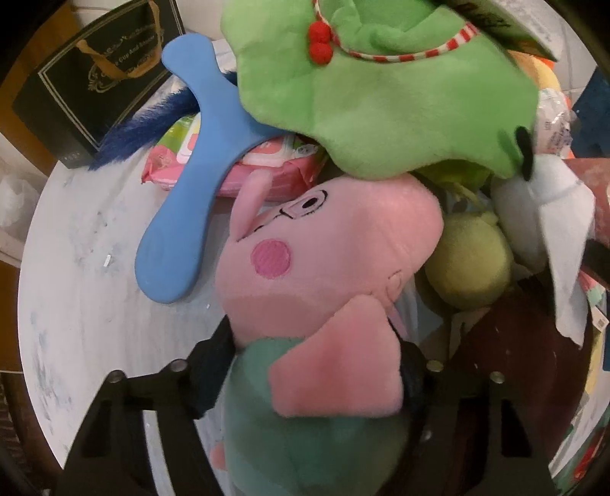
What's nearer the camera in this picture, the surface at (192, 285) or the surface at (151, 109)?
surface at (192, 285)

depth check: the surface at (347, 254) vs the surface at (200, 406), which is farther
surface at (347, 254)

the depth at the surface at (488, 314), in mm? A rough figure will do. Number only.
100

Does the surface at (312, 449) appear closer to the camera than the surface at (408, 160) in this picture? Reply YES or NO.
YES.

